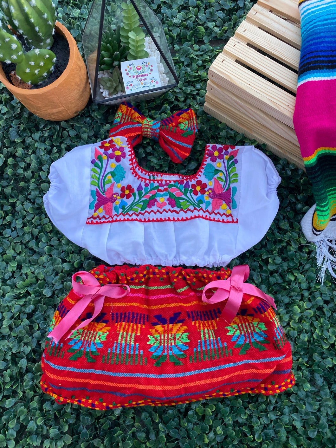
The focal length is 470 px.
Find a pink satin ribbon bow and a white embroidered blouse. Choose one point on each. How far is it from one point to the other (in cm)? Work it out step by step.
Pink satin ribbon bow: at (86, 297), depth ≈ 67.5 cm
White embroidered blouse: at (161, 204), depth ≈ 73.6 cm
Difference in the image plane ≈ 17.3 cm
Depth difference = 73.6 - 67.5 = 6.1 cm
Distance = sqrt(difference in the image plane^2 + depth difference^2) = sqrt(17.3^2 + 6.1^2) = 18.3 cm
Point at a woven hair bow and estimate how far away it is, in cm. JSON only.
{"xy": [159, 131], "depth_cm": 75.8}
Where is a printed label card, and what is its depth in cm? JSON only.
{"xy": [140, 74], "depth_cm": 75.3}
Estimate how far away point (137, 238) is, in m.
0.721
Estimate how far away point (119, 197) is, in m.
0.741
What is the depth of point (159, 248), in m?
0.725
